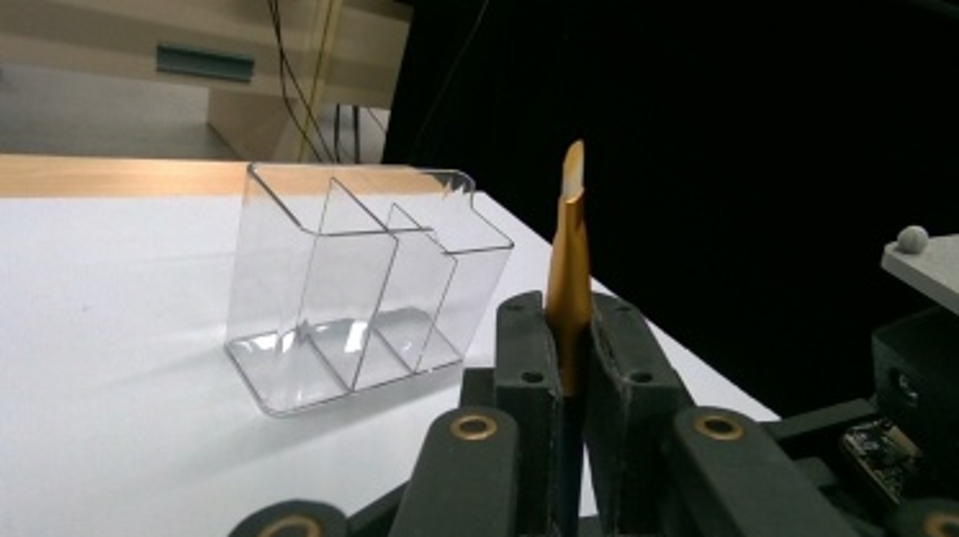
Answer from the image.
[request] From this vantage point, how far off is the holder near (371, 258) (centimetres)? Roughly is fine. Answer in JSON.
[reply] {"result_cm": 24}
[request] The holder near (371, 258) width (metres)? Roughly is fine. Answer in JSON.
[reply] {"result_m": 0.13}
